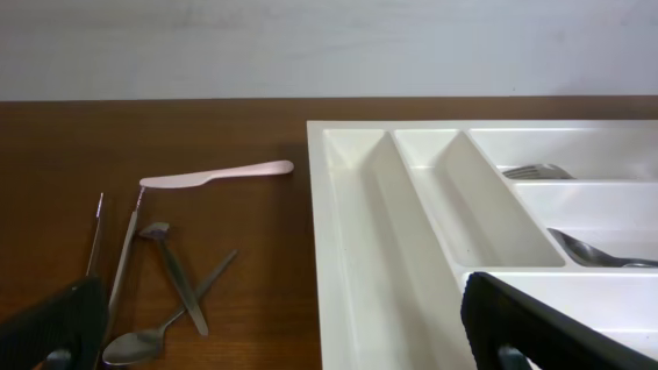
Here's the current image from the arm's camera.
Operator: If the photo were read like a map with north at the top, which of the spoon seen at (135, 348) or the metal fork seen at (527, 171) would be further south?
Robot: the spoon
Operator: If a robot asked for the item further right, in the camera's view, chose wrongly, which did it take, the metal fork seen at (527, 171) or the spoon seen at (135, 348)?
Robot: the spoon
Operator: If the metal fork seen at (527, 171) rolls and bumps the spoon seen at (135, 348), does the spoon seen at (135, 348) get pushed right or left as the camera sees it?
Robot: left
